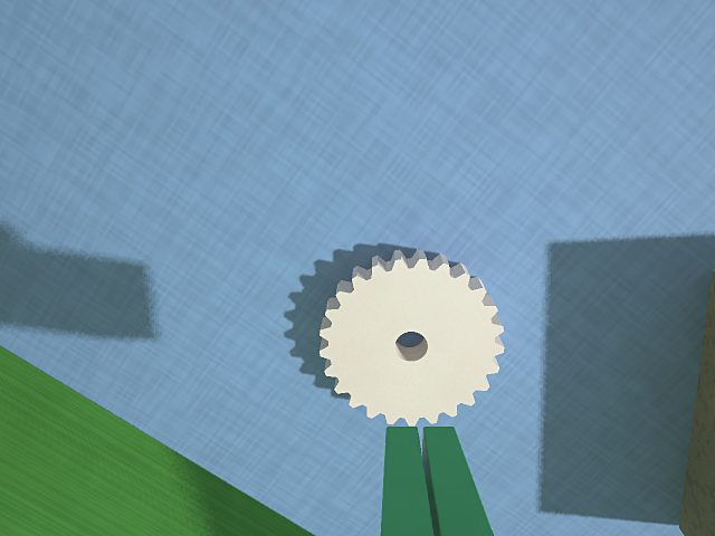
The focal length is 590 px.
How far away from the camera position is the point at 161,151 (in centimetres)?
15.2

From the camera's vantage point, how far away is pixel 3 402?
0.42 m

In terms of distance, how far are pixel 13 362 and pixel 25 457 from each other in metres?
0.09

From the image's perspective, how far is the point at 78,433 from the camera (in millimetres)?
439

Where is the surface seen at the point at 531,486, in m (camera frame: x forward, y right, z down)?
(0.181, 0.053, 0.067)

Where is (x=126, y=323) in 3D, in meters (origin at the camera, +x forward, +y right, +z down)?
(0.167, -0.065, 0.016)

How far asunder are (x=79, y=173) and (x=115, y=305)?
1.47 inches

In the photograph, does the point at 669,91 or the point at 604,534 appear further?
the point at 604,534

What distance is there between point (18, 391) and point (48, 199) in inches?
13.50

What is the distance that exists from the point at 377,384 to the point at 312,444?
33 mm

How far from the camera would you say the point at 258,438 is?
0.18 metres

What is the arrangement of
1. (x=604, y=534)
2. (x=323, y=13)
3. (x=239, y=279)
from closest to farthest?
(x=323, y=13) → (x=239, y=279) → (x=604, y=534)

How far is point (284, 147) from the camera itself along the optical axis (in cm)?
15.1

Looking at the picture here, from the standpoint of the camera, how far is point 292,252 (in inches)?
6.28

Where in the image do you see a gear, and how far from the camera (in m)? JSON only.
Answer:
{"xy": [398, 310], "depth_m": 0.155}

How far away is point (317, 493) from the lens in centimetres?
18.4

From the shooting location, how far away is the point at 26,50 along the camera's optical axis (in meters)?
0.14
